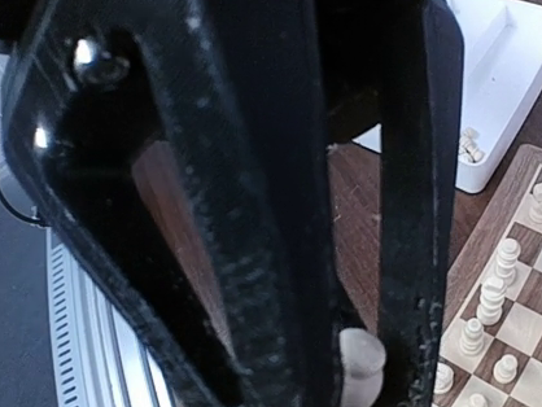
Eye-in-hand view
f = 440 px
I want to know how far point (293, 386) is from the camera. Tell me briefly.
I'd say 4.6 cm.
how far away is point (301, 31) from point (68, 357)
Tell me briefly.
Just about 45.8 cm.
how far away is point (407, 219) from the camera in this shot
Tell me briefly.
About 7.1 cm.
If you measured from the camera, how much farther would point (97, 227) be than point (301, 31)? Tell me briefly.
Point (97, 227) sits 2.2 cm further back.
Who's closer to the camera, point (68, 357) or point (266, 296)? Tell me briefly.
The nearer one is point (266, 296).
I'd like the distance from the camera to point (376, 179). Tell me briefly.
Looks like 40.8 cm.
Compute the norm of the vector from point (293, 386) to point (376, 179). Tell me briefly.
Just about 37.8 cm.
